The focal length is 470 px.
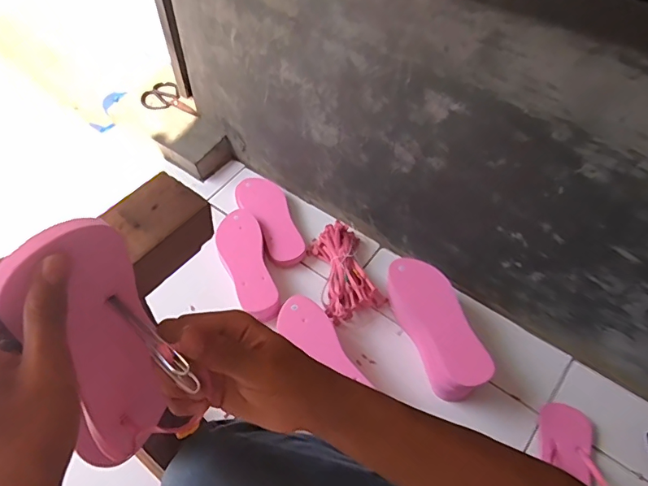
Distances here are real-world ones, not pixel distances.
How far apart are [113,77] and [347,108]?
3.402 feet

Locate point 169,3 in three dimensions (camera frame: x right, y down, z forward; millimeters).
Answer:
(-314, -486, 937)

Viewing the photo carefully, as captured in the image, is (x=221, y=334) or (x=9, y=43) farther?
(x=9, y=43)

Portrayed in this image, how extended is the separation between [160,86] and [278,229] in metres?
0.552

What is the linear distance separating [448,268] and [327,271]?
232 millimetres

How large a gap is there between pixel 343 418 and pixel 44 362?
203 mm

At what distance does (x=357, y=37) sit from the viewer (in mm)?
711

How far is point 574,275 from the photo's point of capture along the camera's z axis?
0.744m

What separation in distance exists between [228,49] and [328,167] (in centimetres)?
29.7

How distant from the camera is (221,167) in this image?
43.67 inches

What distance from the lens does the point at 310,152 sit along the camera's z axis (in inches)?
37.51

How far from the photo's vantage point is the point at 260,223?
97.6 centimetres

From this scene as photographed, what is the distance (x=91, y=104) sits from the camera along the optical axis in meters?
1.497

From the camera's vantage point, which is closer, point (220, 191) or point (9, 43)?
point (220, 191)

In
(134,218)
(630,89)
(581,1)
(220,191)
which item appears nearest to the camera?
(134,218)

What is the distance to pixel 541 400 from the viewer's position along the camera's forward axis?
80.0cm

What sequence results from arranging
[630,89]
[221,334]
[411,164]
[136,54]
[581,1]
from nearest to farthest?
[221,334] < [630,89] < [581,1] < [411,164] < [136,54]

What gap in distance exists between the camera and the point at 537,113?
615mm

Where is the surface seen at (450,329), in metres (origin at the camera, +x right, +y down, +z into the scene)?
(0.204, 0.140, 0.788)

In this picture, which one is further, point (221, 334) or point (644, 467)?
point (644, 467)

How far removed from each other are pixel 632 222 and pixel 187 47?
2.817ft

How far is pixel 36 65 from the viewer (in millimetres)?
1557

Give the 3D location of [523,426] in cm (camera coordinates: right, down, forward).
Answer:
(31.7, 29.4, 78.9)
